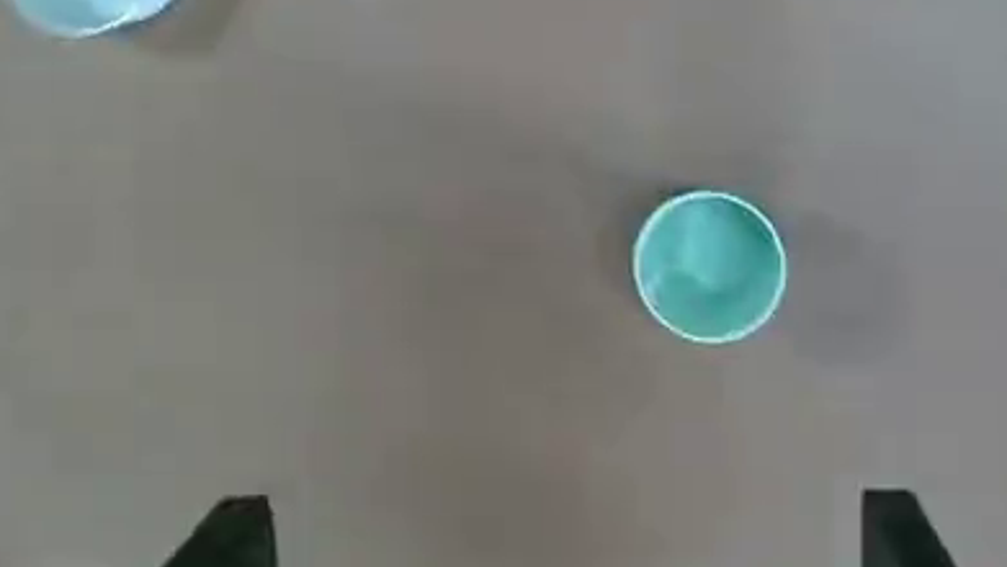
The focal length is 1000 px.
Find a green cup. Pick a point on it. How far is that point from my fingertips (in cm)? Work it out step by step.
Where the fingertips would meet: at (577, 498), depth ≈ 15.6 cm
Green cup: at (712, 261), depth ≈ 57.3 cm
Forward = object depth − fingertip depth = 57.3 − 15.6 = 41.7 cm
Right of the fingertips ≈ 5.5 cm
Down from the fingertips ≈ 1.0 cm
Straight-line distance = √(forward² + right² + down²) = √(41.7² + 5.5² + 1.0²) = 42.1 cm
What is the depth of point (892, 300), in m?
0.57
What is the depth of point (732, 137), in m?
0.58
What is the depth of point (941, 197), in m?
0.56
